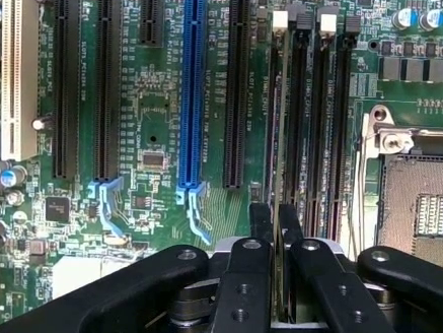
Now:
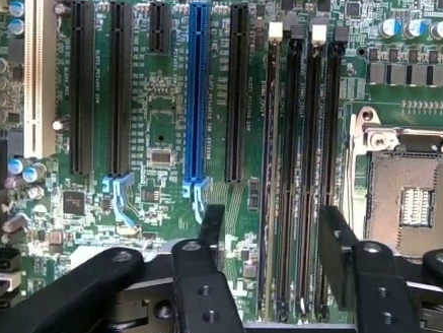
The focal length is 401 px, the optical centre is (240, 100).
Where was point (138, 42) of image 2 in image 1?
[128, 33]
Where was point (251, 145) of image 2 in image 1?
[252, 147]
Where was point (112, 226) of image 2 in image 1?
[98, 235]
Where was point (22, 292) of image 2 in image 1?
[0, 307]
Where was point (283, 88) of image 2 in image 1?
[287, 85]
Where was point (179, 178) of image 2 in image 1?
[173, 182]
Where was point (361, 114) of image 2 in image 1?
[373, 113]
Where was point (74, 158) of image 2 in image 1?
[57, 161]
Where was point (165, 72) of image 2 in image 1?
[158, 66]
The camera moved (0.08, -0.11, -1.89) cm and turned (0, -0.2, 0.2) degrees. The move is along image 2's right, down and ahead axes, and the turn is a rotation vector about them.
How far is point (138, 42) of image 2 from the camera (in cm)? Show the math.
Match in image 1: (128, 33)
Lens distortion: small
Without the rotation = (128, 33) rotated by (0, 0.2, -0.2) degrees = (129, 33)
Shift in x = 129 - 138 = -9 px, too small to triangulate
Depth by eye: about 21.0 cm
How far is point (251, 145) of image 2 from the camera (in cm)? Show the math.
Match in image 1: (252, 147)
Lens distortion: small
Without the rotation = (252, 147) rotated by (0, 0.2, -0.2) degrees = (254, 147)
Shift in x = 254 - 251 = 3 px, too small to triangulate
Depth by eye: about 21.0 cm
